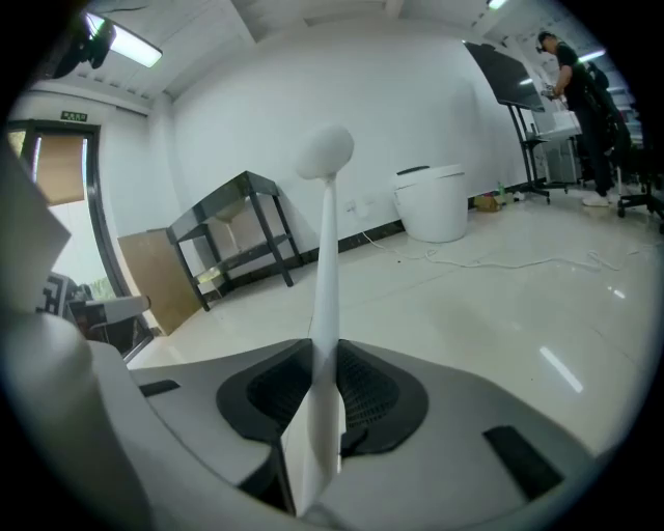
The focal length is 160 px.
Please tell me the depth of point (249, 214) as seen from the camera. Reply in plain English.
1.49 m.
How much distance separates the camera from point (367, 243)? Reply in plain English.
1.54 m from the camera.
distance from point (380, 241) to point (205, 335)? Reply in plain English.
1.62 m
